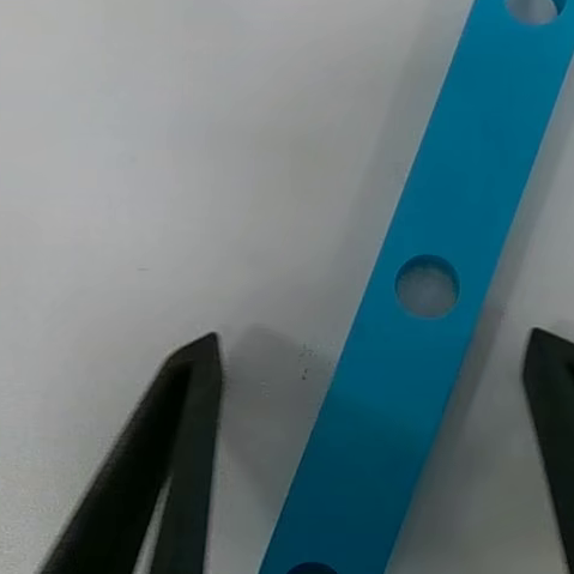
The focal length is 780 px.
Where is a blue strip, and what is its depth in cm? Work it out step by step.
Position in the image: (422, 304)
Endpoints: (369, 279), (477, 320)
Span in pixels = √((477 − 369)² + (320 − 279)²) = 116 px
Physical span ≈ 1.8 cm
Depth = focal length × physical span / span in pixels = 780 × 1.8 / 116 = 12.1 cm
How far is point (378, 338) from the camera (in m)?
0.122
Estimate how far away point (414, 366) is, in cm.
12.1
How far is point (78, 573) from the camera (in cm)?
9.5
